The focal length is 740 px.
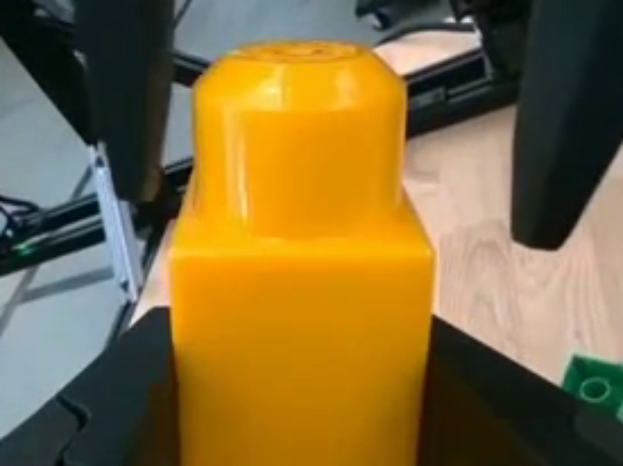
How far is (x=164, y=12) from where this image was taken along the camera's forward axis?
3.59 inches

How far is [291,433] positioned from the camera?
0.10m

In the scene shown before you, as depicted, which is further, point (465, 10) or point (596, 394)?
point (465, 10)

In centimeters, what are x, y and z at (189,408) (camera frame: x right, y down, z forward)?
(-1.6, 2.3, 9.4)

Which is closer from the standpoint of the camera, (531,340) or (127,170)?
(127,170)

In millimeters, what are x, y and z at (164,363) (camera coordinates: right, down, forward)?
(-17, 15, 84)

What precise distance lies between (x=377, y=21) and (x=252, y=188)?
8.986 feet

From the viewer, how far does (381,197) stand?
8.9 cm

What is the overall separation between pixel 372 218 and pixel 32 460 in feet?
0.15

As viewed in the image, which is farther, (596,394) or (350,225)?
(596,394)

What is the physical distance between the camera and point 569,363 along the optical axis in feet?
1.24

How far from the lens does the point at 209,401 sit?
0.09 meters

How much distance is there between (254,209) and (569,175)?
0.04m

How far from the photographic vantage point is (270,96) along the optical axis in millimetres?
83

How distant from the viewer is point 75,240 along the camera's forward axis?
759mm

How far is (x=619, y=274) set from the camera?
1.414 ft

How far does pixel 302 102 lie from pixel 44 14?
1.870 ft

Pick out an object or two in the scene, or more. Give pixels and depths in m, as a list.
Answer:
- yellow block (302, 265): 0.086 m
